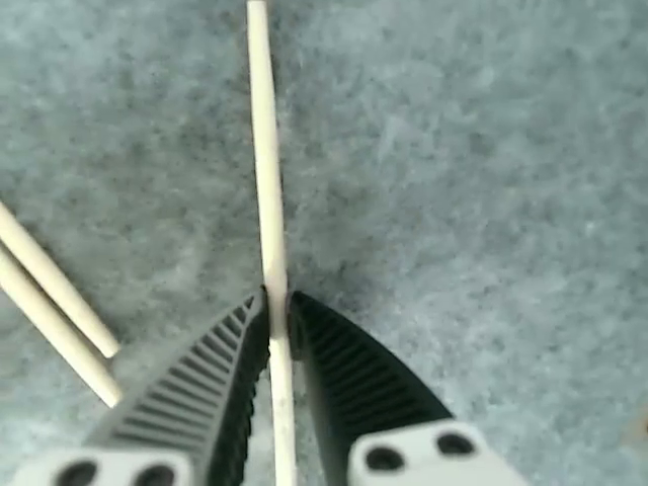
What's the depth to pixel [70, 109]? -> Around 11.4cm.
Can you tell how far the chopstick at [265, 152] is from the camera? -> Roughly 10.9cm from the viewpoint.
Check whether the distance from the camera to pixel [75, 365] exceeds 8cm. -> yes
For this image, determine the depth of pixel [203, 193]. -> It's roughly 11.5cm from the lens.
